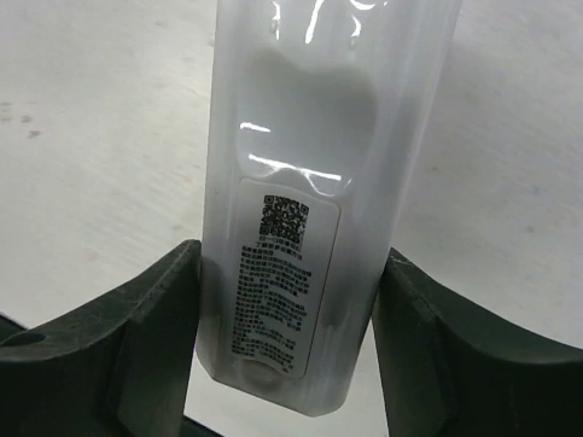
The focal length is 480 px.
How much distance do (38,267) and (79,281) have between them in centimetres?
2.4

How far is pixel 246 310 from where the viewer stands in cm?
11.9

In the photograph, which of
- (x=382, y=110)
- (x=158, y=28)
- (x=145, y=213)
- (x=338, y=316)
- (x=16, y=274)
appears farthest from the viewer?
(x=16, y=274)

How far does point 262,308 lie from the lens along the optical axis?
0.118m

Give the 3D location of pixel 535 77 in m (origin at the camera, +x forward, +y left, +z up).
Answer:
(0.180, -0.094, 0.054)

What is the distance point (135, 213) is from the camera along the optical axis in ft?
0.765

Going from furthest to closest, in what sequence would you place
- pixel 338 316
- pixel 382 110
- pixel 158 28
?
pixel 158 28, pixel 338 316, pixel 382 110

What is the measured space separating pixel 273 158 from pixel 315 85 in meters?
0.018

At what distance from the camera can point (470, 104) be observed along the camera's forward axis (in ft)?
0.615

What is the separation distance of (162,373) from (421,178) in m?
0.139

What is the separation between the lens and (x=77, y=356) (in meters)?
0.063

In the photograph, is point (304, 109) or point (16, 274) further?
point (16, 274)

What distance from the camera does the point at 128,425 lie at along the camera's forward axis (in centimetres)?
8.2

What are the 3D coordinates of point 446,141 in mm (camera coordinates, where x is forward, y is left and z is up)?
(195, -64, 32)

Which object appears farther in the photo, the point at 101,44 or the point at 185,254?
the point at 101,44

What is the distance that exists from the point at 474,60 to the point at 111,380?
16.9 cm

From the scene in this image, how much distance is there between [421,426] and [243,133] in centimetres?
6.8

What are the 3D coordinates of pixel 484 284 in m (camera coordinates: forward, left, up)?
(0.215, -0.087, -0.030)

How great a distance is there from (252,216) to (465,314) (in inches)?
1.90

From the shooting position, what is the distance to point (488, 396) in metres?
0.060

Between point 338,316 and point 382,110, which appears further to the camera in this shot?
point 338,316

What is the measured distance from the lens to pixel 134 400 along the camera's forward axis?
8.6cm

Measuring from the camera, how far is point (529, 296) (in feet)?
0.701
